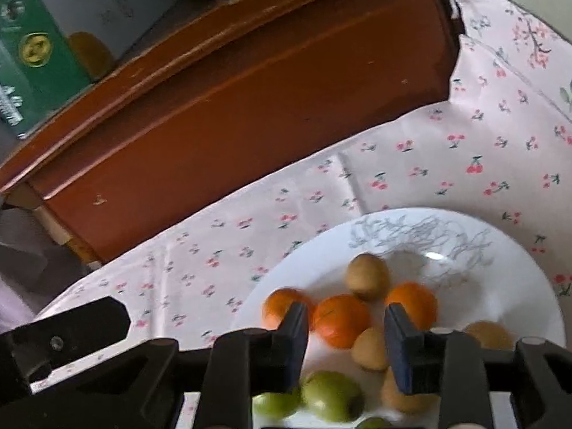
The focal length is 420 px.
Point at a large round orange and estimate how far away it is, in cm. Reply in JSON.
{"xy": [422, 306], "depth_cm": 21.2}
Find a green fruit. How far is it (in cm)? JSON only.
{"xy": [333, 396], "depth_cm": 19.7}
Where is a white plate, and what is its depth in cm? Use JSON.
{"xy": [478, 273], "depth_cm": 23.3}
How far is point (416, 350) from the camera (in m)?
0.098
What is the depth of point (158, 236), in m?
0.399
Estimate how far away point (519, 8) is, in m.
0.231
